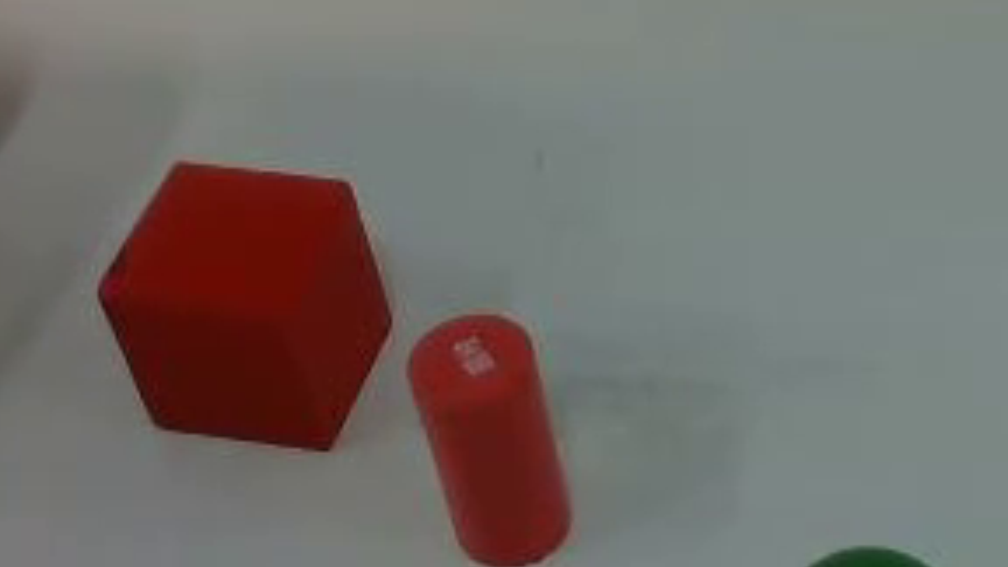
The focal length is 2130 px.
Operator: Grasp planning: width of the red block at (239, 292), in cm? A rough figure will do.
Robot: 8
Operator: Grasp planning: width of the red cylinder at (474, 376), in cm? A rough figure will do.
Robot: 3
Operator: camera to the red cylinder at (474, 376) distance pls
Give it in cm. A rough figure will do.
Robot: 47
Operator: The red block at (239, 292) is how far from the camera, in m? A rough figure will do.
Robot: 0.51
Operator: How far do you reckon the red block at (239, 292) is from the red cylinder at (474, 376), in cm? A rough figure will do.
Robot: 8
